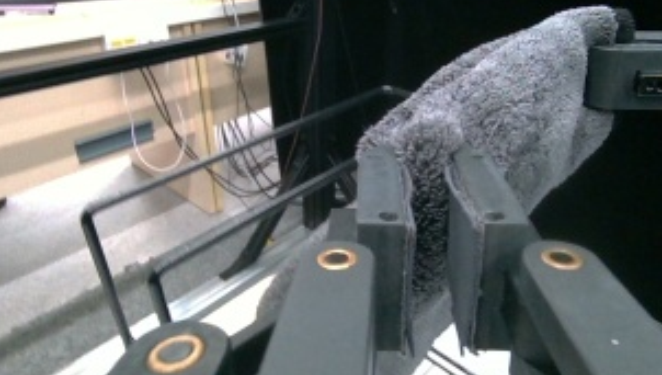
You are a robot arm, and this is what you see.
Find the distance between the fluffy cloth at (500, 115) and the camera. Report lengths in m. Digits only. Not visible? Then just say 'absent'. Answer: 0.12
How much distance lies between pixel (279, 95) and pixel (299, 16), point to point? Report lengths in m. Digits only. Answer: 0.24
